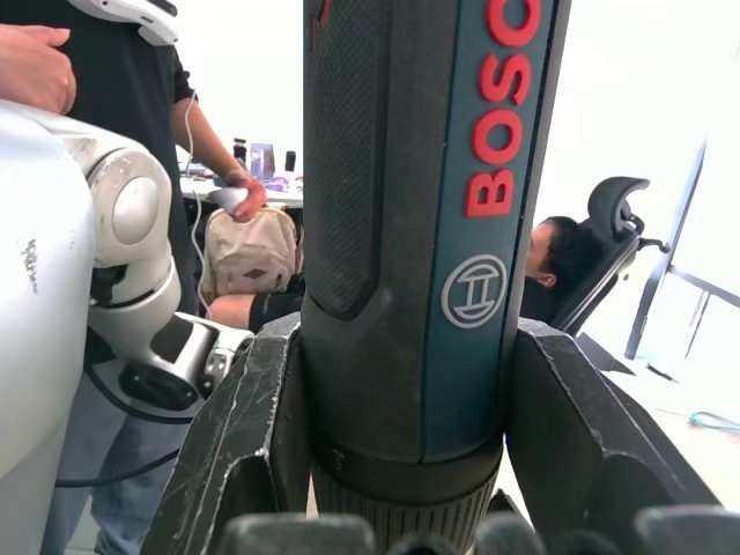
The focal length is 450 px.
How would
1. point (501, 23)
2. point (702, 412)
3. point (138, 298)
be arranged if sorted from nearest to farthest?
point (501, 23), point (138, 298), point (702, 412)

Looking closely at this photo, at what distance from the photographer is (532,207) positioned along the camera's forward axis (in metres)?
0.066

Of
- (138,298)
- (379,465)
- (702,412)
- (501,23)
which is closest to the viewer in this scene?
(501,23)

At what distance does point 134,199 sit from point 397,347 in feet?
0.825

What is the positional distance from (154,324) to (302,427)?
0.972ft

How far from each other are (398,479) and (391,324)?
29 millimetres

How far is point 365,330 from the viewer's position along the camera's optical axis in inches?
2.60

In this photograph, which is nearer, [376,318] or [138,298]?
[376,318]

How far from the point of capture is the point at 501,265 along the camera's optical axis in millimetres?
65

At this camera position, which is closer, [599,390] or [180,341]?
[599,390]

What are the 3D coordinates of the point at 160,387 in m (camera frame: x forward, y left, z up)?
(0.366, 0.169, -0.092)

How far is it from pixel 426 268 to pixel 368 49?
2.9 centimetres

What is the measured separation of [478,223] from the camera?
6.1cm

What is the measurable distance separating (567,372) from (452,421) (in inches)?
0.76

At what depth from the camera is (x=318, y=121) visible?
0.210 feet

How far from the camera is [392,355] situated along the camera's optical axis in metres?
0.066

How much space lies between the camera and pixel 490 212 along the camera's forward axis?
62mm

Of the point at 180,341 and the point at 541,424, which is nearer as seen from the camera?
the point at 541,424

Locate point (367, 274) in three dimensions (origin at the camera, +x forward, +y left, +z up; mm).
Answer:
(63, 0, 0)

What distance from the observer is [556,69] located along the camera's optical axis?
61 millimetres

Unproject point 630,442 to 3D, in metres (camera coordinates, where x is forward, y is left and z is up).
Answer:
(0.057, -0.033, -0.021)

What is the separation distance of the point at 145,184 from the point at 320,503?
0.243 metres

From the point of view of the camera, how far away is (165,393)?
0.369 metres
